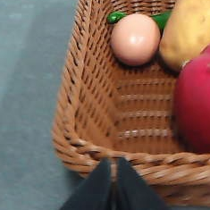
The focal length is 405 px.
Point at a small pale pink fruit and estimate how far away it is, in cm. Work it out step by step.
Pixel: (135, 39)
Opposite edges: (131, 65), (139, 15)
Span in pixels = √((139 - 131)² + (65 - 15)²) = 51 px
True span ≈ 4.6 cm
Distance from the camera = focal length × true span / span in pixels = 405 × 4.6 / 51 = 36.5 cm
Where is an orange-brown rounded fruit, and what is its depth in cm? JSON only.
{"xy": [197, 23], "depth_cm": 31.4}
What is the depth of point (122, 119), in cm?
30.7
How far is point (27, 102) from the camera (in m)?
0.338
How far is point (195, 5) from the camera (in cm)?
32.3
